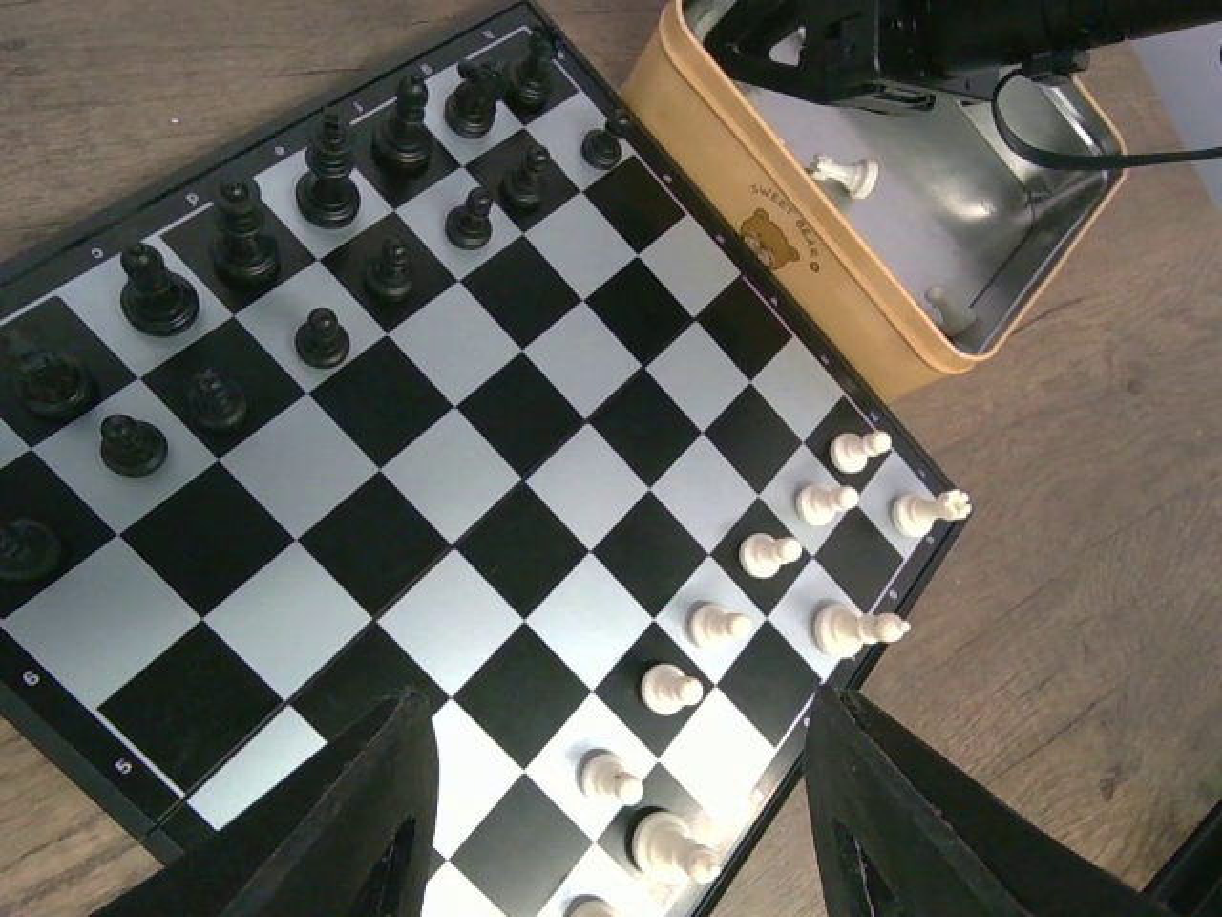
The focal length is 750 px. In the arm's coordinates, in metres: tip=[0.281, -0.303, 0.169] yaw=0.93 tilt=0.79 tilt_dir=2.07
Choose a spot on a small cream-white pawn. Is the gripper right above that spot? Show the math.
Small cream-white pawn: at (669, 854)
Going straight down, the gripper lands at: (439, 702)
Gap right in the image ≈ 0.067 m
Gap up in the image ≈ -0.045 m
Image right, in the arm's axes = (cos(yaw), sin(yaw)) = (cos(0.93), sin(0.93)) = (0.598, 0.802)
Image up, in the arm's axes = (-sin(yaw), cos(yaw)) = (-0.802, 0.598)
Move = gap right * image right + gap up * image up = 0.067 * (0.598, 0.802) + (-0.045) * (-0.802, 0.598) = (0.076, 0.027) m
Target = tip + move = (0.281, -0.303) + (0.076, 0.027) = (0.357, -0.276) m
Length of the move = sqrt(0.076^2 + 0.027^2) = 0.081 m
Lined up (within 0.02 m)? 0.081 >= 0.02, so no
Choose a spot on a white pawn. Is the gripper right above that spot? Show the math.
White pawn: at (854, 449)
Going straight down, the gripper lands at: (439, 702)
Gap right in the image ≈ 0.153 m
Gap up in the image ≈ 0.091 m
Image right, in the arm's axes = (cos(yaw), sin(yaw)) = (cos(0.93), sin(0.93)) = (0.598, 0.802)
Image up, in the arm's axes = (-sin(yaw), cos(yaw)) = (-0.802, 0.598)
Move = gap right * image right + gap up * image up = 0.153 * (0.598, 0.802) + 0.091 * (-0.802, 0.598) = (0.019, 0.177) m
Target = tip + move = (0.281, -0.303) + (0.019, 0.177) = (0.300, -0.126) m
Length of the move = sqrt(0.019^2 + 0.177^2) = 0.178 m
Lined up (within 0.02 m)? 0.178 >= 0.02, so no
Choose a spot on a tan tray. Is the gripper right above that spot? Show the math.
Tan tray: at (965, 218)
Going straight down, the gripper lands at: (439, 702)
Gap right in the image ≈ 0.253 m
Gap up in the image ≈ 0.230 m
Image right, in the arm's axes = (cos(yaw), sin(yaw)) = (cos(0.93), sin(0.93)) = (0.598, 0.802)
Image up, in the arm's axes = (-sin(yaw), cos(yaw)) = (-0.802, 0.598)
Move = gap right * image right + gap up * image up = 0.253 * (0.598, 0.802) + 0.230 * (-0.802, 0.598) = (-0.033, 0.340) m
Target = tip + move = (0.281, -0.303) + (-0.033, 0.340) = (0.248, 0.037) m
Length of the move = sqrt((-0.033)^2 + 0.340^2) = 0.342 m
Lined up (within 0.02 m)? 0.342 >= 0.02, so no
